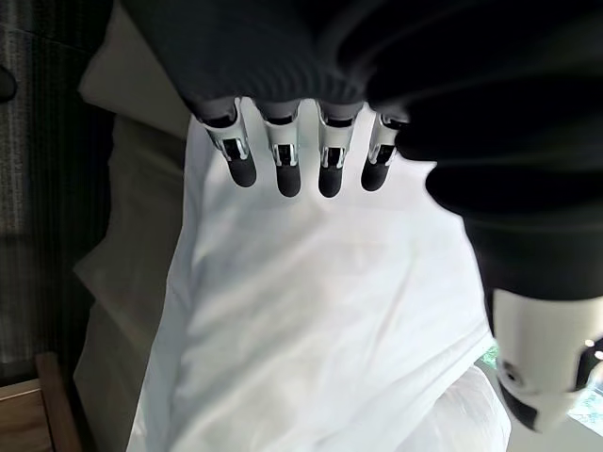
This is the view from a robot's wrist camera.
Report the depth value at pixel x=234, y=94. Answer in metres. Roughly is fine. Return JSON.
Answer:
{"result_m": 0.08}
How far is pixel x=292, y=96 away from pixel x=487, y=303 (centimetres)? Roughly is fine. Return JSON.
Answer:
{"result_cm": 8}
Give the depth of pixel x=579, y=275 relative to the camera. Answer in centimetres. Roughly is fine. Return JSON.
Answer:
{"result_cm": 6}
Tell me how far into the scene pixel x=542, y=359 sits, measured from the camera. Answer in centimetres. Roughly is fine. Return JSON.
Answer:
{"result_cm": 8}
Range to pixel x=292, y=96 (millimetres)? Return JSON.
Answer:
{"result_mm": 74}
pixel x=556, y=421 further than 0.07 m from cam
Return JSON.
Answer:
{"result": true}
